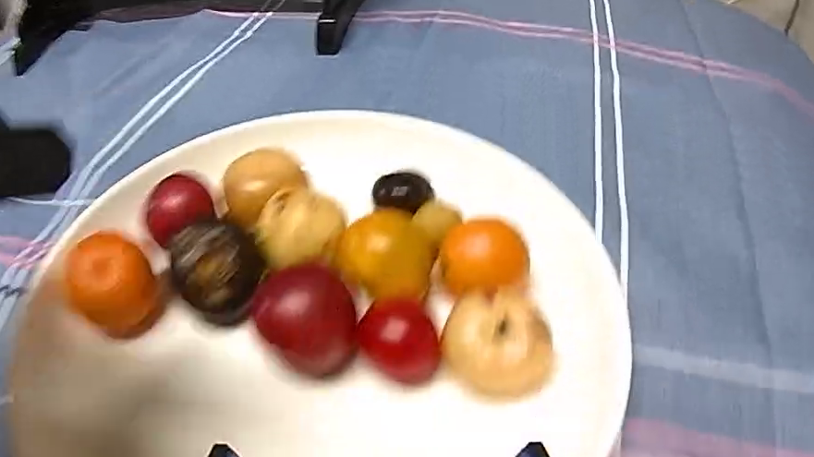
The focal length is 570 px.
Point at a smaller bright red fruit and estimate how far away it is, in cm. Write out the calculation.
Position in the image: (401, 338)
Edge pixels: (399, 298), (399, 383)
Span in the image = 383 − 298 = 85 px
True span ≈ 3.2 cm
Distance = focal length × true span / span in the image = 570 × 3.2 / 85 = 21.5 cm
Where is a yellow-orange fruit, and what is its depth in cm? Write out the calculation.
Position in the image: (386, 252)
Edge pixels: (334, 253), (435, 259)
Span in the image = √((435 − 334)² + (259 − 253)²) = 101 px
True span ≈ 4.1 cm
Distance = focal length × true span / span in the image = 570 × 4.1 / 101 = 23.1 cm
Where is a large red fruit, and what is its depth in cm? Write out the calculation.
Position in the image: (308, 317)
Edge pixels: (274, 273), (345, 365)
Span in the image = √((345 − 274)² + (365 − 273)²) = 116 px
True span ≈ 4.4 cm
Distance = focal length × true span / span in the image = 570 × 4.4 / 116 = 21.6 cm
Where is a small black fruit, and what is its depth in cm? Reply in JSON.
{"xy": [401, 188], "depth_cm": 26.2}
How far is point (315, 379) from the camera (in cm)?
22.7
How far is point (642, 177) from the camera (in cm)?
29.0
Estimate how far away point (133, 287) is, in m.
0.23
